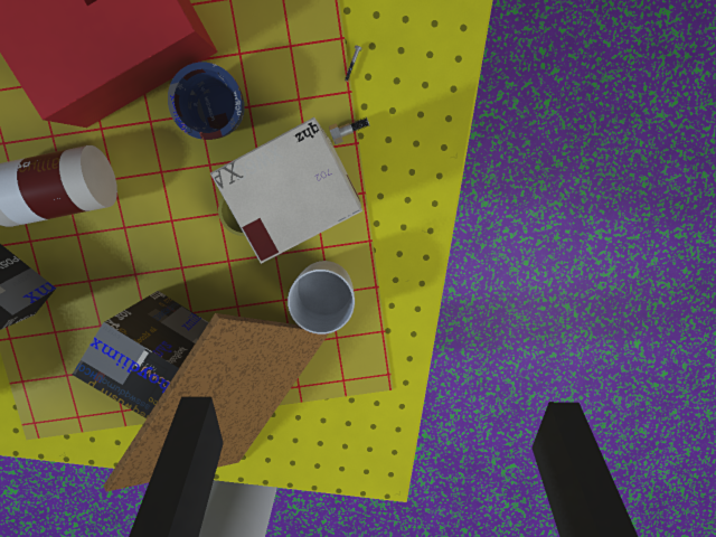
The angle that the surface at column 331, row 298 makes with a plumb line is 90 degrees.
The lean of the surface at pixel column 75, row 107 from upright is 1 degree.
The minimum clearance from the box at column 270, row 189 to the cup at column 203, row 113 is 34 millimeters.
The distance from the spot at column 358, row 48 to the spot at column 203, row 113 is 124 millimeters.
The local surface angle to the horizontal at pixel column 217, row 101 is 0 degrees.
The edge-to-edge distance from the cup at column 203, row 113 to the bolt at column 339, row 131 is 62 millimeters.
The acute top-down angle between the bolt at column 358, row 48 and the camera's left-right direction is 68 degrees.
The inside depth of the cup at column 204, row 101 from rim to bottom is 32 millimeters.
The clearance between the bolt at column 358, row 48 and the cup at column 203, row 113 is 75 millimeters.
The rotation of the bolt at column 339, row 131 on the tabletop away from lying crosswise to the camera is 21 degrees.
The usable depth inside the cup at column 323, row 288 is 40 millimeters.
